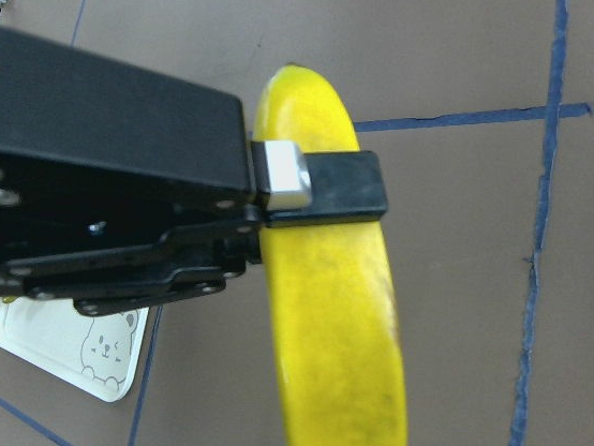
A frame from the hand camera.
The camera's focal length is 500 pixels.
Say the depth of point (532,429). [metres] Tell me briefly.
Roughly 0.321 metres from the viewpoint.
Between point (137,197) and point (134,21), what's closest to the camera? Tell me briefly.
That would be point (137,197).
Give me the depth of point (50,54). [metres] Tell me briefly.
I'd estimate 0.111 metres.
How far from the camera would you say point (449,35) is (metres)? Tell me briefly.
I'd say 0.420 metres.
Checking: how far is point (576,265) from my camera right now (metres)? Tell me briefly.
Estimated at 0.324 metres.
From the camera, how far is point (320,328) (metres)? Tell me briefly.
That's 0.138 metres.
What's the length of the vector from point (134,21) to point (576,265) (metres)? Tell me briefly.
0.703 metres or so.
